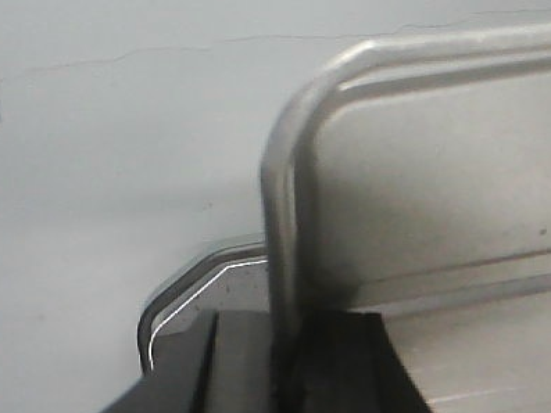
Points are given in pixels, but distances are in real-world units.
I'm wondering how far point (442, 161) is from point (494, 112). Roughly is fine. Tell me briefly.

The straight-line distance between point (494, 112) and point (442, 161) is 13 mm.

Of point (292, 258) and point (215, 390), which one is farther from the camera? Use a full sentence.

Of point (215, 390) and point (292, 258), the more distant from the viewpoint is point (292, 258).

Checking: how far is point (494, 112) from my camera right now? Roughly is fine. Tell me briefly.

Along the camera's viewing axis, point (494, 112) is 125 mm out.

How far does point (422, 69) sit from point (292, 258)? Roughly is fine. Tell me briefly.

Going straight from point (292, 258) to point (422, 69) covers 39 mm.

